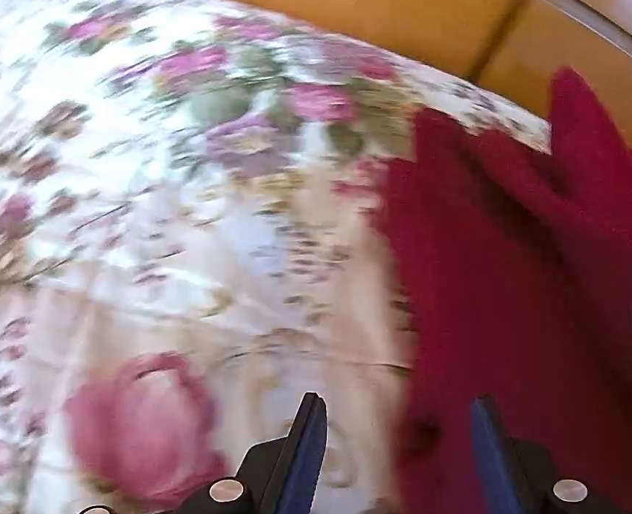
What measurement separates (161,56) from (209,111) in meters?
0.080

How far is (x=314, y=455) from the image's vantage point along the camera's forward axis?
0.105 meters

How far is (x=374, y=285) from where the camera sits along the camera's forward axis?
0.219 metres

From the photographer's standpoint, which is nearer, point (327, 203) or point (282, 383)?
point (282, 383)

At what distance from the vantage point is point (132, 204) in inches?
8.39

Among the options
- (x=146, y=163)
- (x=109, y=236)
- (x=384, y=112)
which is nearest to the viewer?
(x=109, y=236)

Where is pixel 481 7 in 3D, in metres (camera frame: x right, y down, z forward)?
(0.175, -0.293, 0.439)

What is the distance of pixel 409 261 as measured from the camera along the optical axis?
0.223 m

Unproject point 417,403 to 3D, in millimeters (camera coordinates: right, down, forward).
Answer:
(40, 60, 174)

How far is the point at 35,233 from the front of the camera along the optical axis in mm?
185

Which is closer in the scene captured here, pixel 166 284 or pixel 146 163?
pixel 166 284

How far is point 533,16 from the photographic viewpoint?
1.408 ft

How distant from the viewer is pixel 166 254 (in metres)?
0.198

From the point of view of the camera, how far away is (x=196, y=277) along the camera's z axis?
19.3 centimetres

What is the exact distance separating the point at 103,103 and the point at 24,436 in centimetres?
21.0

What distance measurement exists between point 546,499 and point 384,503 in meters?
0.095

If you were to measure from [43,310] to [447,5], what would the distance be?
492 mm
